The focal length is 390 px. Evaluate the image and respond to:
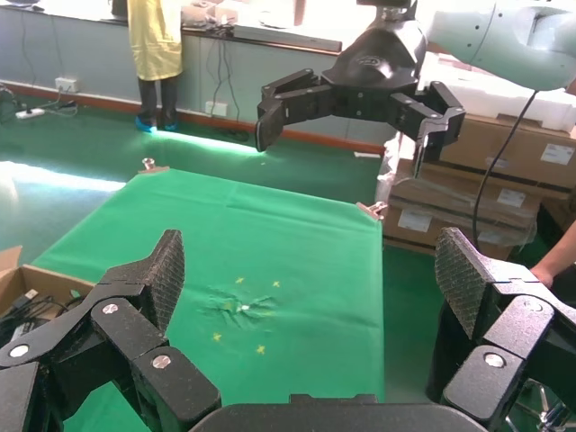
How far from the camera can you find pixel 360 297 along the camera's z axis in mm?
671

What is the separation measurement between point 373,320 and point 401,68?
16.18 inches

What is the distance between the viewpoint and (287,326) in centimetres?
59.5

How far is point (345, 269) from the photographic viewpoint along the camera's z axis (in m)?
0.730

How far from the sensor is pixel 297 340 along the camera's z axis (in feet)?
1.876

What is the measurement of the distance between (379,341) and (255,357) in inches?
7.53

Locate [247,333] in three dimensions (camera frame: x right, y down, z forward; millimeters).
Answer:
(-61, 173, 575)

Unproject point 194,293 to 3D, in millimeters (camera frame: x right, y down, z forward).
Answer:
(-151, 126, 632)

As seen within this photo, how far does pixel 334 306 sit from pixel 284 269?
118 mm

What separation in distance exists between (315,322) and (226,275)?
17.9 cm

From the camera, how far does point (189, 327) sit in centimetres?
57.1

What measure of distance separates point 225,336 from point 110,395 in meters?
0.165

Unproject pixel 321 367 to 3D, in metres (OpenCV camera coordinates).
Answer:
(0.046, 0.208, 0.534)

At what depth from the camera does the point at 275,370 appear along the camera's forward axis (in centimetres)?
52.4

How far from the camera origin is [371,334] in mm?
602

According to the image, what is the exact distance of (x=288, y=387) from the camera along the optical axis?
50.3 cm

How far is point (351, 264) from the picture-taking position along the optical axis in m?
0.747
